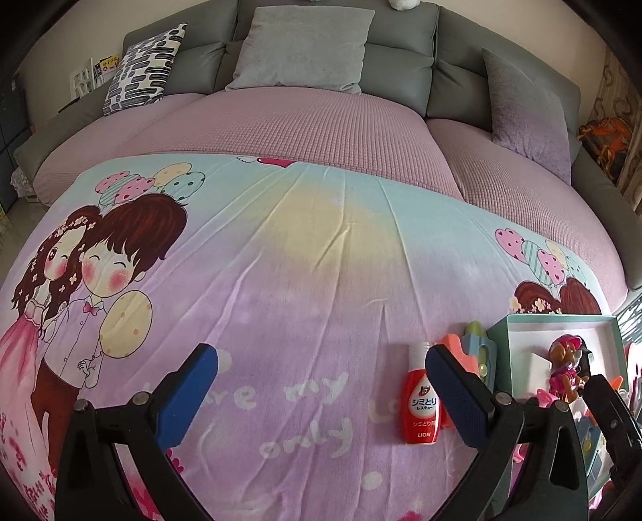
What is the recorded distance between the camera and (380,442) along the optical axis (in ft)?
0.43

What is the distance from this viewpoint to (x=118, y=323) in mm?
159

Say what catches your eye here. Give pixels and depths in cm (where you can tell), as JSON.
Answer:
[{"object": "red bottle", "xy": [421, 400], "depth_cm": 13.4}, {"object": "grey sofa", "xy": [402, 64]}, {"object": "salmon block", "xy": [451, 344]}, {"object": "blue-green toy", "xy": [483, 351], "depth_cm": 15.3}]

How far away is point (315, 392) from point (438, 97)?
0.91 metres

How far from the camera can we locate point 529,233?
0.27 metres

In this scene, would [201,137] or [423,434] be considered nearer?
[423,434]

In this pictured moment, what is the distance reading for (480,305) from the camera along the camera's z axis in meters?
0.19

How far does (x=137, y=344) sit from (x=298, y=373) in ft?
0.44

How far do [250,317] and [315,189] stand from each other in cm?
16.0

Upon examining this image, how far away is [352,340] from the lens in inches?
6.77

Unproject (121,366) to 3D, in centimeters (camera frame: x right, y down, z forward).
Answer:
(-15.8, 7.2, 14.0)

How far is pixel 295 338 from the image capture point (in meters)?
0.17

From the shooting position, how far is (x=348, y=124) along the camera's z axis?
0.40m

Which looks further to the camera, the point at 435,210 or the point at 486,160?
the point at 486,160

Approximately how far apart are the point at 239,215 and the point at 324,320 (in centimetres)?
13.5

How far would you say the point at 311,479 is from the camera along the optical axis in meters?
0.12

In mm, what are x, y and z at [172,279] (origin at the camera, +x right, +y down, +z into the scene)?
(-126, 3, 185)

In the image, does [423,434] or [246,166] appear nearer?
[423,434]
